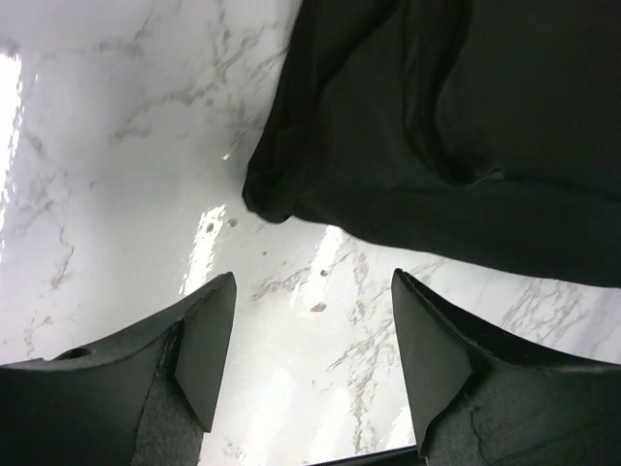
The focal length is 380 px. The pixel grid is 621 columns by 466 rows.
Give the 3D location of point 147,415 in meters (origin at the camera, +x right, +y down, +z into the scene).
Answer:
(-0.033, 0.036, 0.075)

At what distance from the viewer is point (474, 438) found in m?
0.074

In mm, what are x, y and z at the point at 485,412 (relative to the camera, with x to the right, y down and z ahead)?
(31, 33, 69)

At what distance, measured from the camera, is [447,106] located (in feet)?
0.763

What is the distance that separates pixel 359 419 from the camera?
0.313 meters

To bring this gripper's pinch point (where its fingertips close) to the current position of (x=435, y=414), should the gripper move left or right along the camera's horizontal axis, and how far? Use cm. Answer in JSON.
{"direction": "right", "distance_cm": 3.3}

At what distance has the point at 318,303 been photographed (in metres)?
0.247

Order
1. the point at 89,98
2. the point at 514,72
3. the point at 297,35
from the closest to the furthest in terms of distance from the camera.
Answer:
the point at 89,98
the point at 297,35
the point at 514,72

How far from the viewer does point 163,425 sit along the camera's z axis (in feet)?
0.268

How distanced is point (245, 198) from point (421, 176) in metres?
0.114

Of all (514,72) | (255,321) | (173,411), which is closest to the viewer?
(173,411)

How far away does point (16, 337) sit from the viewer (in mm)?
167

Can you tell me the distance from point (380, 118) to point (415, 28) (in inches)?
2.03

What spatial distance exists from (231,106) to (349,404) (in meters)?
0.238

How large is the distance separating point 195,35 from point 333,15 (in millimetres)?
68

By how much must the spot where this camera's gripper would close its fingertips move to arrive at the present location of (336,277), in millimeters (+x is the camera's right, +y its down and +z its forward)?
(15, 9, 97)

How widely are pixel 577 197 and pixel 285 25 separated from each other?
12.57 inches

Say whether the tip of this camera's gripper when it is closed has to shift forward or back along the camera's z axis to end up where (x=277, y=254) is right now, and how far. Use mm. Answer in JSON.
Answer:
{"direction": "forward", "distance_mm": 70}

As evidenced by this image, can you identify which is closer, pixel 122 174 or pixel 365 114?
pixel 122 174

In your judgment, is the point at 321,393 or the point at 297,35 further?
the point at 321,393

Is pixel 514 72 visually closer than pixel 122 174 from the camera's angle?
No

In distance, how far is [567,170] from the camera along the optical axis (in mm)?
328

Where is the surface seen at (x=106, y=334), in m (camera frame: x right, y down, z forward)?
(-0.104, 0.049, 0.186)

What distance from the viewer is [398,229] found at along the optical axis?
24.9 cm

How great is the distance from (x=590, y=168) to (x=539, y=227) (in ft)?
0.251

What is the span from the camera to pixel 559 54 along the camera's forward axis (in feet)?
0.896

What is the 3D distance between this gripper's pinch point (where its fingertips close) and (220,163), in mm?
78
